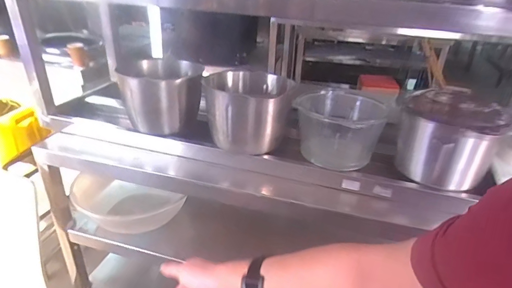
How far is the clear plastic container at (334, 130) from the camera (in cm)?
73.2
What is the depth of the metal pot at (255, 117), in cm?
74.2
